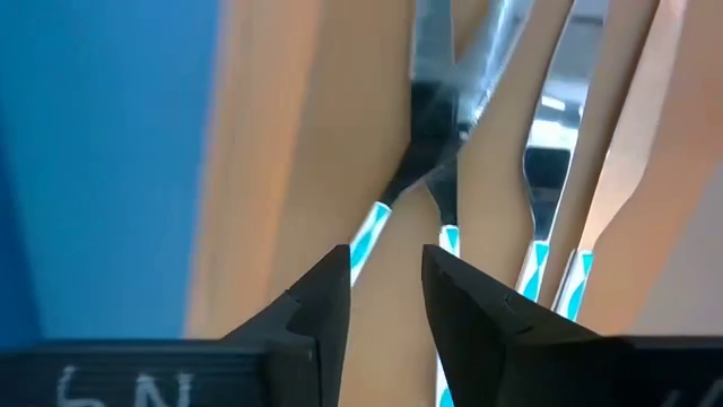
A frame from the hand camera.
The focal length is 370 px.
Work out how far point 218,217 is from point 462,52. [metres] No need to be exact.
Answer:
0.12 m
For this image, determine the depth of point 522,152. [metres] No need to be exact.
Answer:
0.15 m
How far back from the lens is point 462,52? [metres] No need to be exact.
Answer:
0.13 m
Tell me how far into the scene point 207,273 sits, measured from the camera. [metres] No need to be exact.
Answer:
0.16 m
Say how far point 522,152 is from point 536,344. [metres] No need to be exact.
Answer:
0.11 m
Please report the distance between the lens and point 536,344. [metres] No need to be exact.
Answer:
0.06 m
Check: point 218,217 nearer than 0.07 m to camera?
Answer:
Nope
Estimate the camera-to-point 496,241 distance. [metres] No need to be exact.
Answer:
0.16 m
